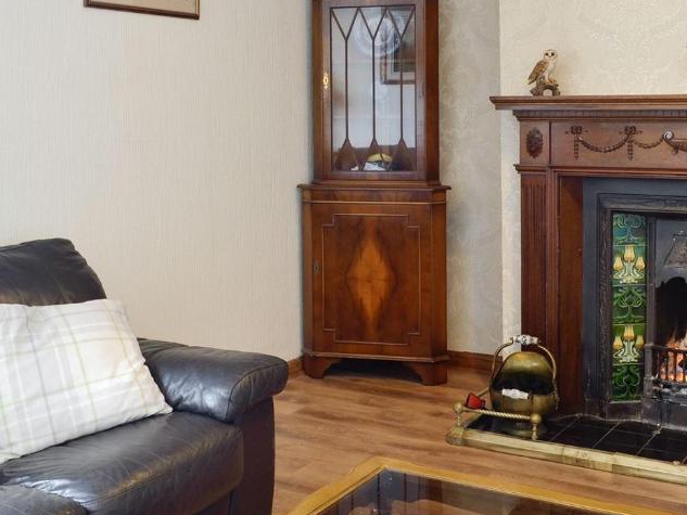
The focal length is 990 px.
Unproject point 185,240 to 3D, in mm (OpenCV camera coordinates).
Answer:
(-666, -75, 4185)

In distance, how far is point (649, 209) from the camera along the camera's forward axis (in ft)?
12.9

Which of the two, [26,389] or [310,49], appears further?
[310,49]

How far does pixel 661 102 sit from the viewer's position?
3666mm

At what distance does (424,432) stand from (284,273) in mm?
1167

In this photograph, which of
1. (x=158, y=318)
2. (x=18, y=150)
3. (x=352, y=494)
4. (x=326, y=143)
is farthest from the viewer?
(x=326, y=143)

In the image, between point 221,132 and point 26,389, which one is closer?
point 26,389

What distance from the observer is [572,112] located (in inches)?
154

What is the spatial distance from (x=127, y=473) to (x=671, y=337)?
250 centimetres

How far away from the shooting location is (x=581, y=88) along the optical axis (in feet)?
13.1

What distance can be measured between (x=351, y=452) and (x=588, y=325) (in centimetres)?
114

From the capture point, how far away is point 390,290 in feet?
15.6

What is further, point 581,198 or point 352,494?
point 581,198

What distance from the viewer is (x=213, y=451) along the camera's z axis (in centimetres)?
271

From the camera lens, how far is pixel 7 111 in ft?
11.2

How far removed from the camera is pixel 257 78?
4544 mm

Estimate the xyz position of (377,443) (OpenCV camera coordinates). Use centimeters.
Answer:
(13, 73, 392)

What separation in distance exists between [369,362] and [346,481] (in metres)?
2.60

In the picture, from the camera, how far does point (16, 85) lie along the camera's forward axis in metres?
3.43

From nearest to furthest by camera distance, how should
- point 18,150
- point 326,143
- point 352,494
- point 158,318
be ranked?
1. point 352,494
2. point 18,150
3. point 158,318
4. point 326,143

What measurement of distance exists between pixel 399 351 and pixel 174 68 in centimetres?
171

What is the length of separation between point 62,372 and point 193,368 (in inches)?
15.3

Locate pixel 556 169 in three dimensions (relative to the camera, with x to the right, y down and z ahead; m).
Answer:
(0.87, -0.36, 4.00)
